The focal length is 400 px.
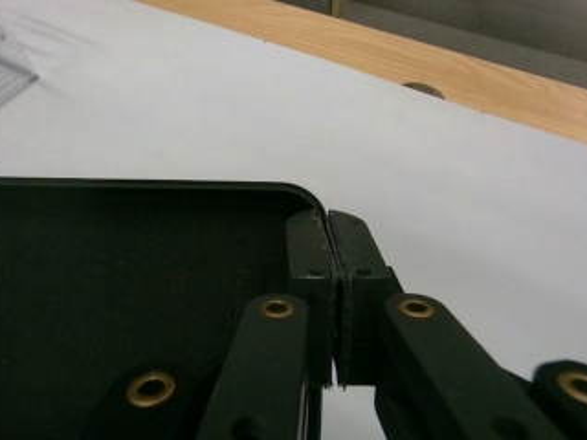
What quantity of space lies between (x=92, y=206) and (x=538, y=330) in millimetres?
237

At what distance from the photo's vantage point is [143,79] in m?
0.346

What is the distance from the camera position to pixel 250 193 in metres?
0.095

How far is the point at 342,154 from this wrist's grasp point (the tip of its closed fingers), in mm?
196

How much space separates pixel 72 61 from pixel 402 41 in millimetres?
320

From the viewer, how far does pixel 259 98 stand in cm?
33.3

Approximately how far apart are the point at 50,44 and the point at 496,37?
1467 millimetres

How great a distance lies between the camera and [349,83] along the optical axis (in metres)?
0.341

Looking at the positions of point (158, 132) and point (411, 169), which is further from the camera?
point (158, 132)

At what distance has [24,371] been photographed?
0.099 metres

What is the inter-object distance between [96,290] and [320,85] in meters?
0.285

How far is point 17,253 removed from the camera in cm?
10.3

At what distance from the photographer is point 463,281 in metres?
0.243

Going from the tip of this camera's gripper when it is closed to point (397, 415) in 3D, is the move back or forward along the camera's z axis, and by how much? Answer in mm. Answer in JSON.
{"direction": "back", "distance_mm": 46}

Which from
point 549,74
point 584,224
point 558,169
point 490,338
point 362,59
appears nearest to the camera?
point 490,338

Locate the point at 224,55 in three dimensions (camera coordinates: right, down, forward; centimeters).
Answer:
(-6.3, -15.0, 36.3)

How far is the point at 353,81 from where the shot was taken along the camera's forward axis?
1.125ft

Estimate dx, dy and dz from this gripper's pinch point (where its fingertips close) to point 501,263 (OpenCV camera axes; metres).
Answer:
(0.122, 0.020, 0.137)

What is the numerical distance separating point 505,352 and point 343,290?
18.9 centimetres

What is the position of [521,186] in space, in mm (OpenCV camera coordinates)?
(160, -24, 282)

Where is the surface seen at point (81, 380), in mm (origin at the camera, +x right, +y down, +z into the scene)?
(-53, 40, 98)

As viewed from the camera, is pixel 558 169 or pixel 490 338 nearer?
pixel 490 338

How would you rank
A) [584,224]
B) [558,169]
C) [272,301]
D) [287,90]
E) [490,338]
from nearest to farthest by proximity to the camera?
[272,301], [490,338], [584,224], [558,169], [287,90]

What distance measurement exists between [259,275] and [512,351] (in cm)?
18.9

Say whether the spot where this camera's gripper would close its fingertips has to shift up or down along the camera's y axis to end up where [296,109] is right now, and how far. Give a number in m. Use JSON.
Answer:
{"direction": "up", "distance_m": 0.097}

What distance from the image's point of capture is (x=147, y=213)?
9.9 cm

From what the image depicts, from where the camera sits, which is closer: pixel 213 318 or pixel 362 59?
pixel 213 318
